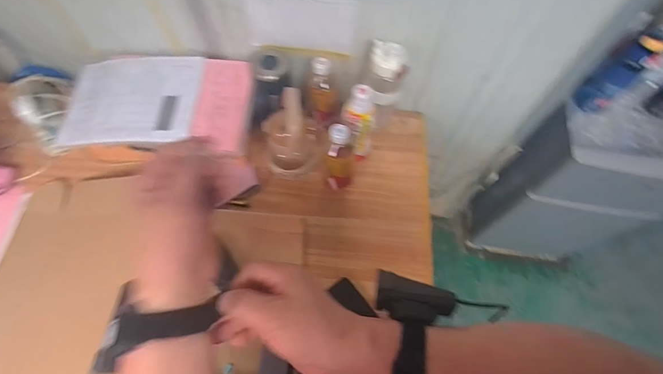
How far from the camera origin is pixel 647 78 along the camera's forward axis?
83.5cm

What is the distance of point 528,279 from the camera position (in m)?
1.36

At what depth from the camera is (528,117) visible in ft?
2.71

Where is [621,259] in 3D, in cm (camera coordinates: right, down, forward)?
(107.1, 26.8, 127.0)

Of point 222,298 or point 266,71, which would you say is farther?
point 266,71

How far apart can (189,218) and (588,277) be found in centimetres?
152.2

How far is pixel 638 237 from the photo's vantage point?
126.8 centimetres

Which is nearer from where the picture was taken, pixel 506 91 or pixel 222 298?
pixel 222 298

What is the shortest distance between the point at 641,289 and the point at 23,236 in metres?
1.84

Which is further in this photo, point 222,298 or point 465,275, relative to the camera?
point 465,275

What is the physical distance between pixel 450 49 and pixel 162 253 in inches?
25.98

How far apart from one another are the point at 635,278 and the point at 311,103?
1368 millimetres

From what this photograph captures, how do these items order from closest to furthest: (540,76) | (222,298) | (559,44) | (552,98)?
(222,298) → (559,44) → (540,76) → (552,98)

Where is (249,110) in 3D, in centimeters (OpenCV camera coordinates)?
(-17.4, -16.2, 73.8)

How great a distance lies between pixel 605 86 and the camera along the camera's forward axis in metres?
0.82

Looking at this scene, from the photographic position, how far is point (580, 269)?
132.7 cm

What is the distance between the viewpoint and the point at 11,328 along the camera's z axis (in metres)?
0.64

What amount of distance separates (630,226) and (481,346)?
4.483 ft

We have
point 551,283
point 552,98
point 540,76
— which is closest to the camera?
point 540,76

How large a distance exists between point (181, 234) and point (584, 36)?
710 millimetres

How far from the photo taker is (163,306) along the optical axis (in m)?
0.27

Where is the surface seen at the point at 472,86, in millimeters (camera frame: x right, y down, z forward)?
(315, -225, 770)

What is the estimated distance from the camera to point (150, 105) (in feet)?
2.37
